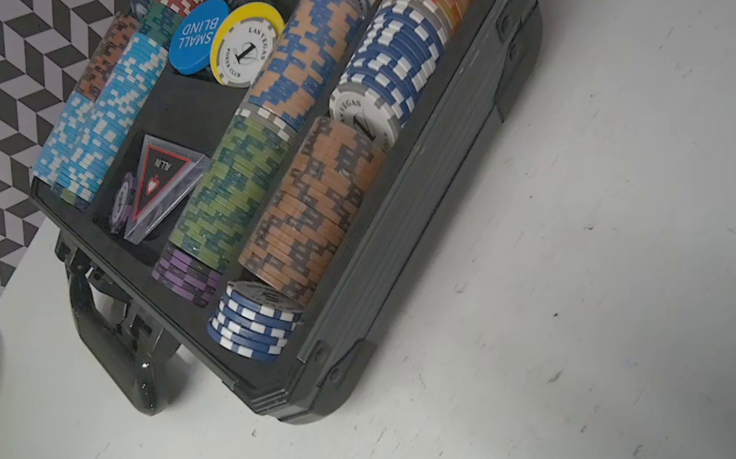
the point at (x=103, y=448) or the point at (x=476, y=112) in front ... The point at (x=476, y=112)
depth at the point at (x=442, y=142) ... 219 millimetres
camera depth of the point at (x=704, y=397) ... 186 millimetres
depth margin the point at (x=17, y=174) over the point at (x=428, y=326) ... 235 millimetres
estimated depth of the point at (x=625, y=87) ... 242 millimetres
